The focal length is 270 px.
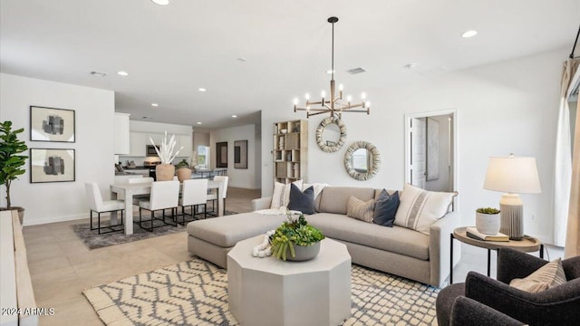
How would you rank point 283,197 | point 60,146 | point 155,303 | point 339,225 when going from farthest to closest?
point 60,146 > point 283,197 > point 339,225 > point 155,303

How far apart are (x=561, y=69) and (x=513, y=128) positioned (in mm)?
898

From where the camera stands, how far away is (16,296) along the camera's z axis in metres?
0.97

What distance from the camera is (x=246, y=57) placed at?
3.88 meters

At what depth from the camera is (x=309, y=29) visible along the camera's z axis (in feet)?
9.89

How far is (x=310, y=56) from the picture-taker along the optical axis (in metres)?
3.83

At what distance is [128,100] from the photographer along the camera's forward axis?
259 inches

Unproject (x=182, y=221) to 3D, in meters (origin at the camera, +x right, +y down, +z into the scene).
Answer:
(-2.06, 1.12, 5.26)

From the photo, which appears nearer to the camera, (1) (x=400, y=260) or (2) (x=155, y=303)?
(2) (x=155, y=303)

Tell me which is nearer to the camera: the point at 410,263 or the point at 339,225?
the point at 410,263

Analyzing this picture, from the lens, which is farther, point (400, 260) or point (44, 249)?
point (44, 249)

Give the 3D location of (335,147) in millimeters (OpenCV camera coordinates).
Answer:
(1030, -357, 6172)

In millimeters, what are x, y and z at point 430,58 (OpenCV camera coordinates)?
(2005, -1499, 3926)

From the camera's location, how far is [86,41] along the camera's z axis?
3303mm

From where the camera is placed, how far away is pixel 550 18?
2836 mm

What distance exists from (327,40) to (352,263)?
8.70ft

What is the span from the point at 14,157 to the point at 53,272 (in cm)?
218

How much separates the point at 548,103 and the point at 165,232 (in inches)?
237

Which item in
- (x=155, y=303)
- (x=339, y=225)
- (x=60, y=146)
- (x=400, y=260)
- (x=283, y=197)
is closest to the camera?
(x=155, y=303)

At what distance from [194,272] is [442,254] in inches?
98.2

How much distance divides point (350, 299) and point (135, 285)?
6.61 ft

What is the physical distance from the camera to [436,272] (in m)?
2.48

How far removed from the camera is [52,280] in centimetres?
276
